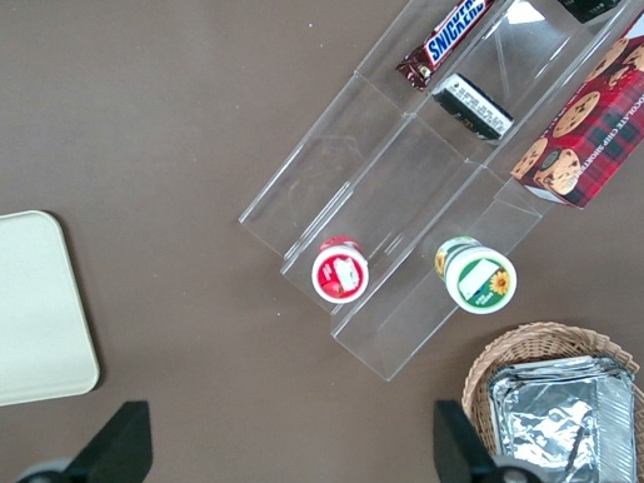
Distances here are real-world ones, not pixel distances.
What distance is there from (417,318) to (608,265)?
0.807 ft

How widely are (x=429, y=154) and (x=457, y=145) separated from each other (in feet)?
0.112

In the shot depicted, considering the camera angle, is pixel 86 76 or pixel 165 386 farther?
pixel 165 386

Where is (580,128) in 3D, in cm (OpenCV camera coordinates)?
(21.5, -9.4, 41.1)

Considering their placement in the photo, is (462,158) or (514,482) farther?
(462,158)

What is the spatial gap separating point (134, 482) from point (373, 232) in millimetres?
498

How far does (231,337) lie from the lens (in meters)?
0.648

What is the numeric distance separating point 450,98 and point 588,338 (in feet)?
1.148

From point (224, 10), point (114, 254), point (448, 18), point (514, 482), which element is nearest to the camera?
point (514, 482)

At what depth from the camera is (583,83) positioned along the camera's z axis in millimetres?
519

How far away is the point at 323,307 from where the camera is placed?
2.058 ft

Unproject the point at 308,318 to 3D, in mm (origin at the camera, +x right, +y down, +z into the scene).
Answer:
(-18, 98, 637)

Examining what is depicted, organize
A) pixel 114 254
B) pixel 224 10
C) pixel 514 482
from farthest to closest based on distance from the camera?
pixel 114 254, pixel 224 10, pixel 514 482

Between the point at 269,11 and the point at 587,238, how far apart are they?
0.462m

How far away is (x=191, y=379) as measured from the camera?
662 millimetres

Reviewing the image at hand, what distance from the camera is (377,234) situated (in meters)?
0.611

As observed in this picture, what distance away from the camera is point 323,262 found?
0.436m

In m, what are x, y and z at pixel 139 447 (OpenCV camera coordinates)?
(-0.048, 0.054, 0.133)

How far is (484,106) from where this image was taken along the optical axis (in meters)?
0.440

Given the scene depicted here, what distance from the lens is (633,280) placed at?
607 millimetres

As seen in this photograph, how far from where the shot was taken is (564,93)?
542 mm

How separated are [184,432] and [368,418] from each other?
24.9 cm

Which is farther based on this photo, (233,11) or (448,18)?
(233,11)
